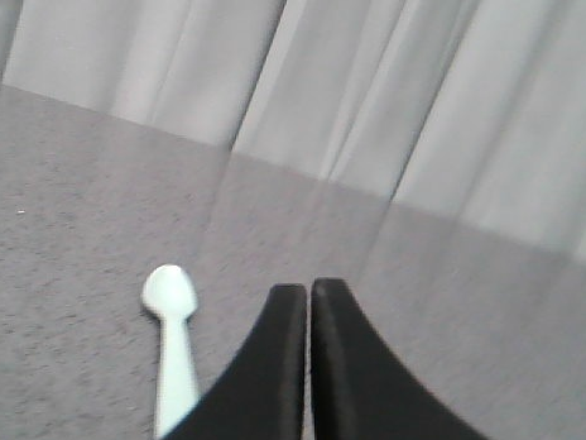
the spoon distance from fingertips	0.28 m.
